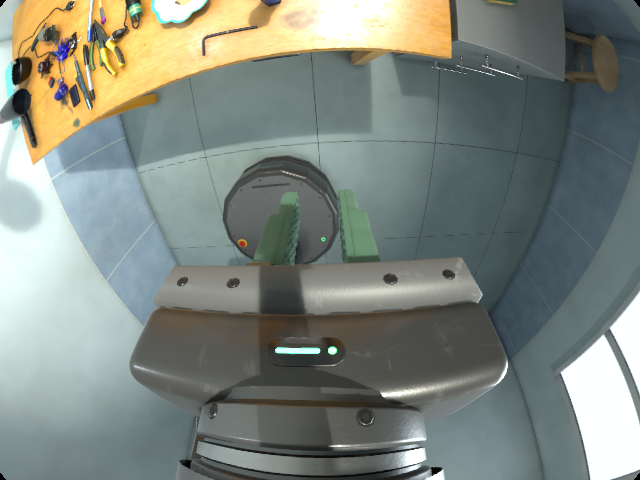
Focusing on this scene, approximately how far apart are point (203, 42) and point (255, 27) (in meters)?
0.089

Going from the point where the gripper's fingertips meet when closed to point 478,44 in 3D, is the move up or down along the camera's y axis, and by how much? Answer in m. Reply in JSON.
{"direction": "up", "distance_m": 0.434}

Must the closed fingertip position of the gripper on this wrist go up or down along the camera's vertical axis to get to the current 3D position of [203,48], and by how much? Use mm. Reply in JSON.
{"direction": "up", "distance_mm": 283}

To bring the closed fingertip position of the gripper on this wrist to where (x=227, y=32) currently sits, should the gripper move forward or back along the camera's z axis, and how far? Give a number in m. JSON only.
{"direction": "forward", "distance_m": 0.089}

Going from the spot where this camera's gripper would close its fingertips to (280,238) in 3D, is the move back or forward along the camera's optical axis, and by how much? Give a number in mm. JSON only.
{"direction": "back", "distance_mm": 49}

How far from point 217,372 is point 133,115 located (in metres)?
1.539

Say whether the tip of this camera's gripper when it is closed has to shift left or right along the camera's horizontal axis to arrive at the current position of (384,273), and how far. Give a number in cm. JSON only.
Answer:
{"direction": "right", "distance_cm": 2.1}

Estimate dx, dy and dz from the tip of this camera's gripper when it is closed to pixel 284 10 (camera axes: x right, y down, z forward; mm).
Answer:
(-53, -321, 76)

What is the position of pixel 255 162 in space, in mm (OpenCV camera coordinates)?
(-330, -396, 1145)

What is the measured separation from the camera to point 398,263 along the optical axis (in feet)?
0.252

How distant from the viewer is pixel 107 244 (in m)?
0.915

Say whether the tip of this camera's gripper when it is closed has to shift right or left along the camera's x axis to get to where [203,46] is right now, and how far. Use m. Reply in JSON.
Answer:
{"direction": "left", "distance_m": 0.186}

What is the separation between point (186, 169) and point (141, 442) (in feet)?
5.608

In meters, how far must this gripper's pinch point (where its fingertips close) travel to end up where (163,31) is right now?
0.434

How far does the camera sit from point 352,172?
1176 millimetres

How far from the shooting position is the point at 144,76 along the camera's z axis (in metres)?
0.278

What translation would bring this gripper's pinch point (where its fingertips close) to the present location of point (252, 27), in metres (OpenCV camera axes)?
(-0.102, -0.298, 0.088)

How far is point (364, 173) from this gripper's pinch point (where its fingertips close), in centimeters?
108.8

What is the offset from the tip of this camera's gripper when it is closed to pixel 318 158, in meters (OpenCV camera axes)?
(-0.007, -0.379, 0.972)

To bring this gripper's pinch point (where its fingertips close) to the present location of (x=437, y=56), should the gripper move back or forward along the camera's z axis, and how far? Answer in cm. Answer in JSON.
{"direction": "forward", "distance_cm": 11.5}
